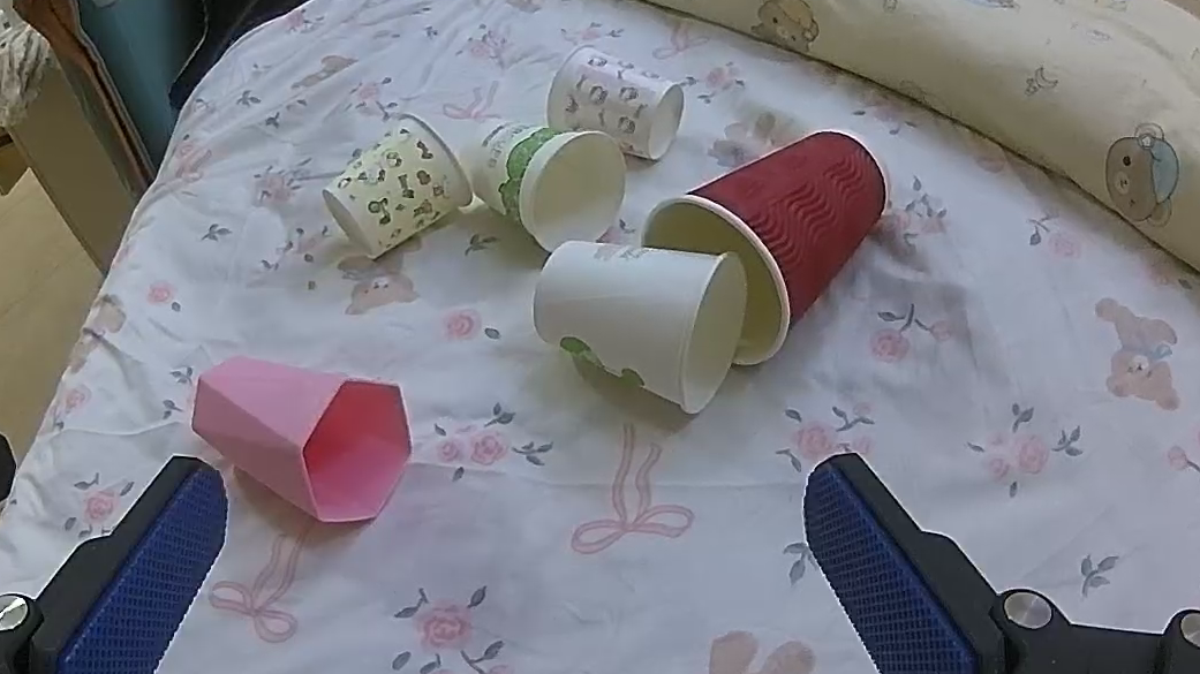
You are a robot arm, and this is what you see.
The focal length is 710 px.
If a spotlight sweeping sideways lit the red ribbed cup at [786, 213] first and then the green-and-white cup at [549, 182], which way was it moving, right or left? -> left
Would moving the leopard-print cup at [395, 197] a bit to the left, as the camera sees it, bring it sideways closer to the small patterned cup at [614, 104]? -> no
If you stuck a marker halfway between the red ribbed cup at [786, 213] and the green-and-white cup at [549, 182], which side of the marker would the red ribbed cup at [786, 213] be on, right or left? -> right
